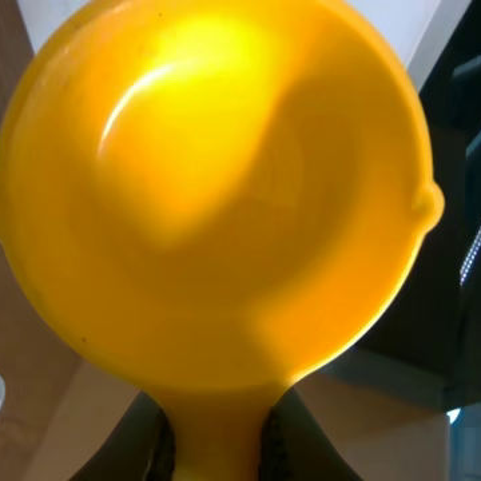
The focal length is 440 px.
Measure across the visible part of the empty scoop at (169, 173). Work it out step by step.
Physical span: about 7.3 cm
Endpoints: (29, 67), (371, 326)
Span in pixels = sqrt((371 - 29)^2 + (326 - 67)^2) = 429 px
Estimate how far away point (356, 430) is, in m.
0.904
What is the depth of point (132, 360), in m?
0.076
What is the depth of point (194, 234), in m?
0.092
